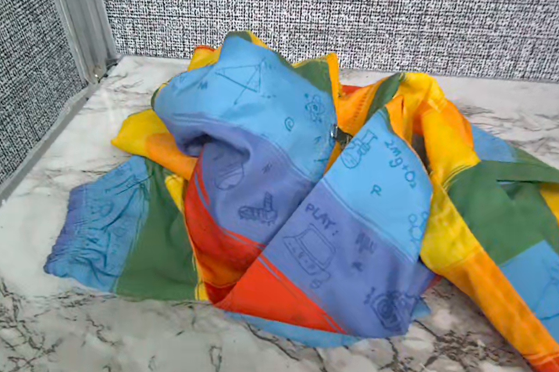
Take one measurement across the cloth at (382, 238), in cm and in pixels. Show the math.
Real size ≈ 17.7 cm
Endpoints: (359, 337), (422, 74)
Size in the image = √((422 - 359)² + (337 - 74)²) = 270 px
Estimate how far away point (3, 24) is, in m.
0.401
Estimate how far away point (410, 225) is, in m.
0.211
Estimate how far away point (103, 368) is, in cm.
22.7
